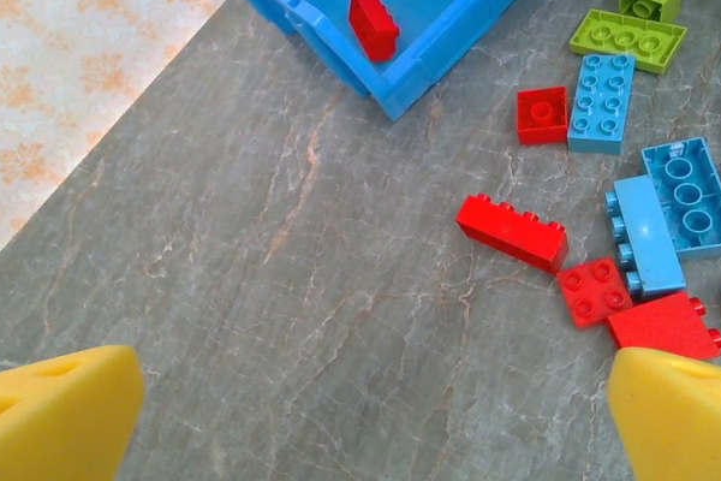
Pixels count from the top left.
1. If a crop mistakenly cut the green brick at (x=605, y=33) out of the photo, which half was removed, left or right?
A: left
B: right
B
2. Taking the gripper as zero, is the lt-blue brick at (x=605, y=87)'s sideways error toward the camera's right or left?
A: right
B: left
A
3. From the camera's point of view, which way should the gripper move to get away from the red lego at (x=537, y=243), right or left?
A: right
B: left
B
